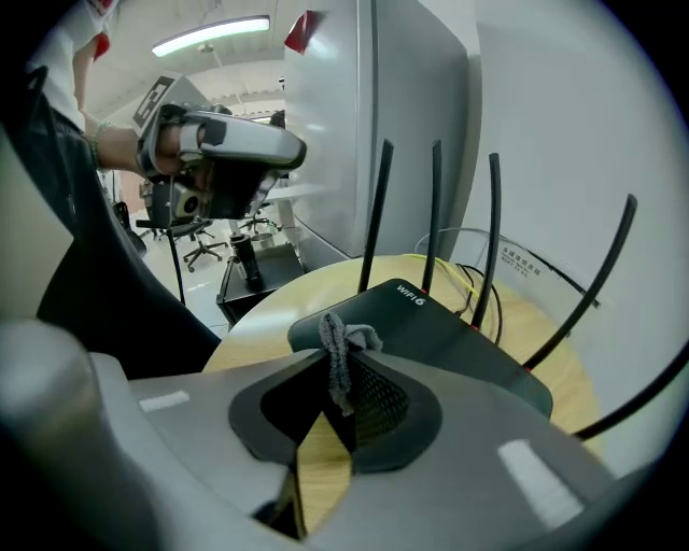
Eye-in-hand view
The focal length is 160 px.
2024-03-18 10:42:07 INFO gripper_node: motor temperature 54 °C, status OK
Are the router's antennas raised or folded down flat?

raised

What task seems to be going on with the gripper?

wiping the router with a cloth

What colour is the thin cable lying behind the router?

yellow

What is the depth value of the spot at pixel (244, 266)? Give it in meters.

about 0.588m

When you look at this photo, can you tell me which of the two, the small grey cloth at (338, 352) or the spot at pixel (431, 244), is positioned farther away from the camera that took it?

the spot at pixel (431, 244)

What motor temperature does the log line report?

The log line reports a motor temperature of 54 °C.

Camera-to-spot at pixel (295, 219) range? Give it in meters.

about 0.734m

